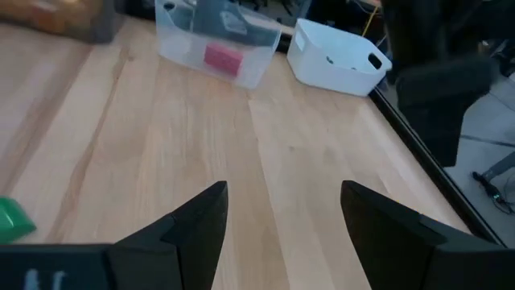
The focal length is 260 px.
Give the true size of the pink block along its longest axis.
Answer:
The object referred to as the pink block is roughly 54 millimetres long.
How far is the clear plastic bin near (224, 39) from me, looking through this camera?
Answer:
The range from the camera to the clear plastic bin near (224, 39) is 513 millimetres.
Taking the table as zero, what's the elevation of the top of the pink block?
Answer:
The top of the pink block is 47 millimetres above the table.
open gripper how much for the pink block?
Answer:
The real width of the pink block is roughly 34 millimetres.
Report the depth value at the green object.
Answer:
The green object has a depth from the camera of 175 millimetres.
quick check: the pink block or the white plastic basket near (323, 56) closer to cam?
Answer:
Depth-wise, of the pink block and the white plastic basket near (323, 56), the nearer is the pink block.
